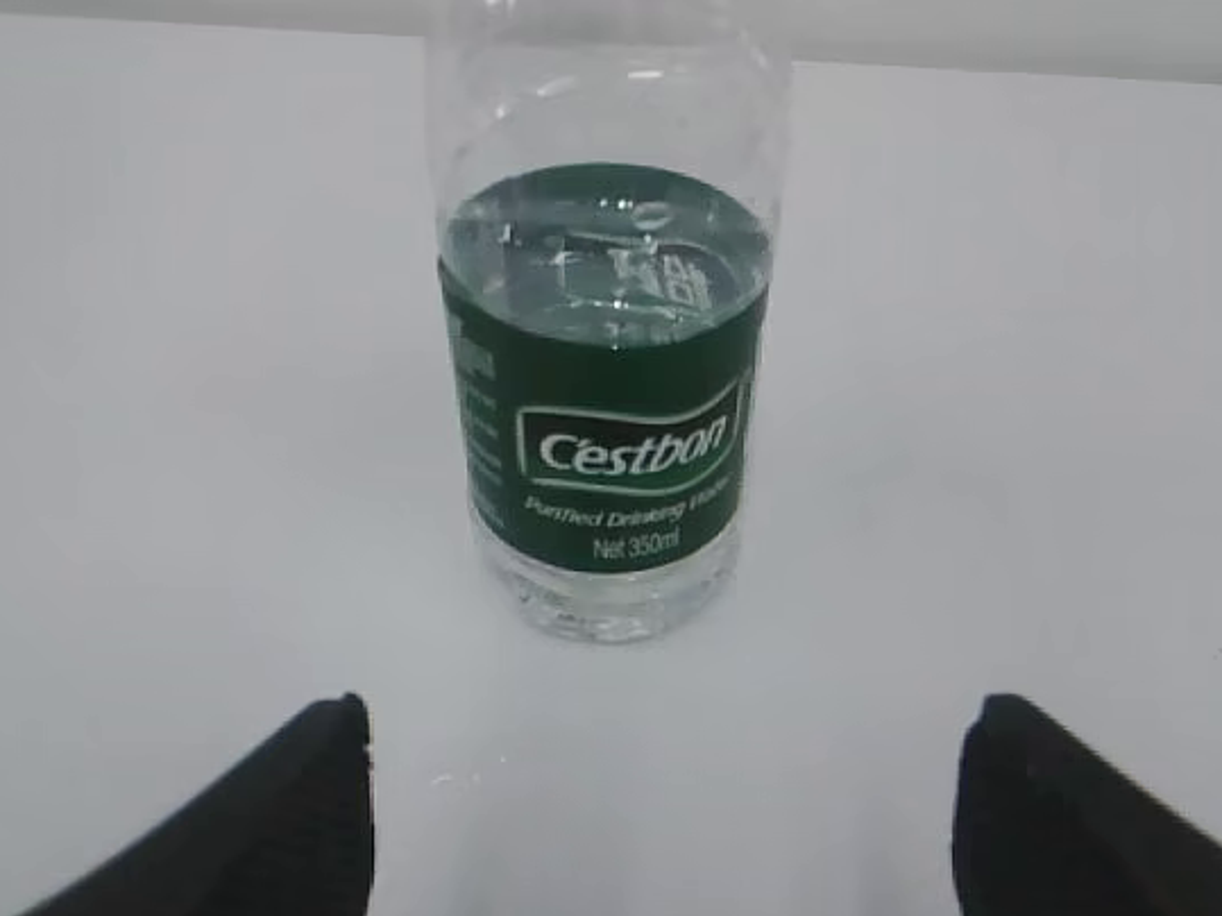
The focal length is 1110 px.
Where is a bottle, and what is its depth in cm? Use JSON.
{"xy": [590, 327], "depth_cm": 17.9}
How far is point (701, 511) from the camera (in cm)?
21.4
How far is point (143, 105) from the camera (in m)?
0.403
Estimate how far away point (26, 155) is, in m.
0.374
